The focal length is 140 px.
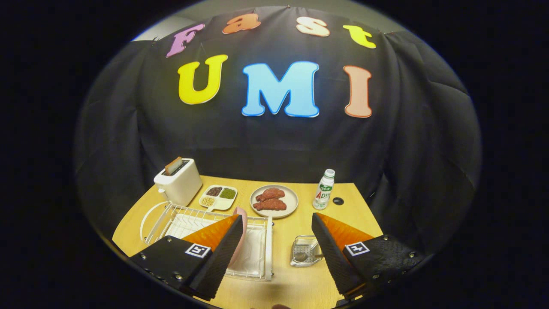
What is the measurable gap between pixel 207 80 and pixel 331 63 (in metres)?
0.59

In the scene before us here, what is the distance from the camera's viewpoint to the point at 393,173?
62.0 centimetres

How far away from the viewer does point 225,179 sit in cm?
74.4

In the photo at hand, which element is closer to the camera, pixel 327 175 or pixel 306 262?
pixel 306 262

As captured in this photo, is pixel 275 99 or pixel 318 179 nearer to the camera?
pixel 275 99

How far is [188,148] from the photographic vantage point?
2.236 ft

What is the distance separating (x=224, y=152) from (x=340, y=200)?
62.8cm

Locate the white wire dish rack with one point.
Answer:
(171, 216)

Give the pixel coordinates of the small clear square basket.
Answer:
(306,251)

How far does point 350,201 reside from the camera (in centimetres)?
57.3

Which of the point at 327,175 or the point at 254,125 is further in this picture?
the point at 254,125

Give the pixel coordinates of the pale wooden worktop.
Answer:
(283, 295)

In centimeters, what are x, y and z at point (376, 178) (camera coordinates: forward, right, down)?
(73.7, 62.7, 13.7)

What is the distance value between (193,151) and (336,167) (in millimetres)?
794

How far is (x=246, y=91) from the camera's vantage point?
55.3 cm

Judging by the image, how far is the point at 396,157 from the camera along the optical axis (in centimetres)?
59.2

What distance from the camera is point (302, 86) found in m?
0.52

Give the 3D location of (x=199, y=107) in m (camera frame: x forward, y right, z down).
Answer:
(0.581, -0.403, -0.307)

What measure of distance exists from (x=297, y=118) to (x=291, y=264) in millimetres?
626

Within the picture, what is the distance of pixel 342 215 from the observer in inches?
19.27
